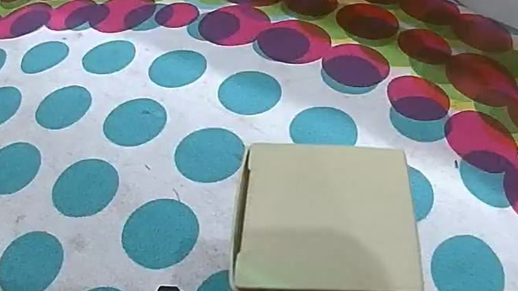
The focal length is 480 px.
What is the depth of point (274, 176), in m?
0.078
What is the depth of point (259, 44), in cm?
20.3
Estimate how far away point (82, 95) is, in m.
0.184
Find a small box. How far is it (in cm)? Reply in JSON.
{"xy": [324, 243], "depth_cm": 7.1}
